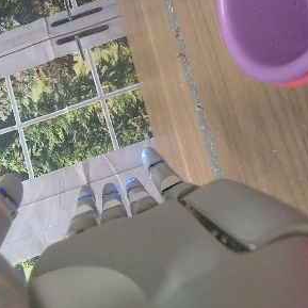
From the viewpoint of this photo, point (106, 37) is 54.8 cm away.
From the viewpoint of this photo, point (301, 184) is 17.2 cm away.
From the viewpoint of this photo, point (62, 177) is 49.0 cm away.
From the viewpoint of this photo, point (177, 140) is 38.5 cm away.
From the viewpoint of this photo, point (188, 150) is 35.1 cm away.
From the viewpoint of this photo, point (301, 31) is 11.6 cm away.
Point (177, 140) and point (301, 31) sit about 27.2 cm from each other.
